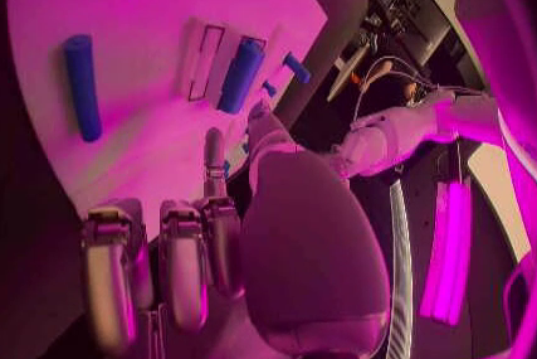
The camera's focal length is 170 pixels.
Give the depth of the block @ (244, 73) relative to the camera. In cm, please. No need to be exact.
about 14 cm
